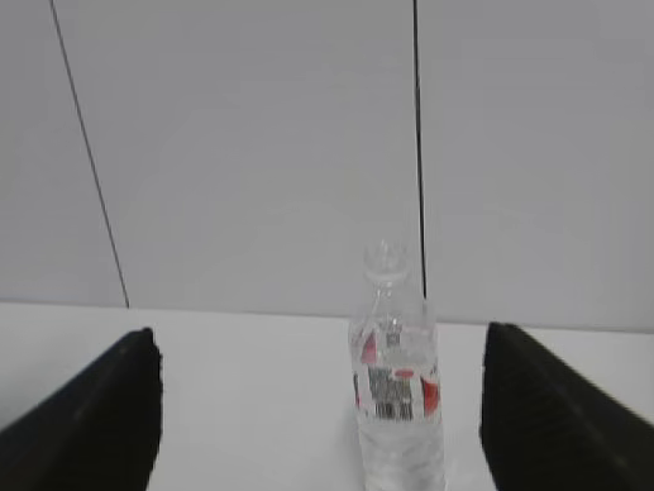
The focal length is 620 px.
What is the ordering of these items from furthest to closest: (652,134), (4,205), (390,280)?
(4,205) > (652,134) > (390,280)

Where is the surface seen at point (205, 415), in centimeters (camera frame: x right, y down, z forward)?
(-11.4, 15.9, 58.4)

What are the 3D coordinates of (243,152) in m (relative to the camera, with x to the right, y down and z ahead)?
(-0.085, -0.094, 0.628)

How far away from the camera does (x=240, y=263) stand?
69.0cm

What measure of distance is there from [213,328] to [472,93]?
0.380 meters

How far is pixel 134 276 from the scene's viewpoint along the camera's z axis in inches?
28.96

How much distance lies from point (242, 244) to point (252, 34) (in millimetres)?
223

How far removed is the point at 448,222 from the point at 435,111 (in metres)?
0.111

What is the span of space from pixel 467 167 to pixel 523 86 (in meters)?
0.087

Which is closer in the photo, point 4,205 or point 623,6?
point 623,6

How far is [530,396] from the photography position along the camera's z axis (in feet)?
0.318

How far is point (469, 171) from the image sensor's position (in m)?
0.585

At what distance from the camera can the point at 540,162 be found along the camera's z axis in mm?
568

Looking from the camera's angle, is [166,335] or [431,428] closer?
[431,428]

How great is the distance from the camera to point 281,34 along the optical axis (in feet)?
1.854

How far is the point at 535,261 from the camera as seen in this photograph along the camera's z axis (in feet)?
2.010

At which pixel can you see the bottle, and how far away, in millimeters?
(397, 395), 386 millimeters

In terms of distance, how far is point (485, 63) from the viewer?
0.539m
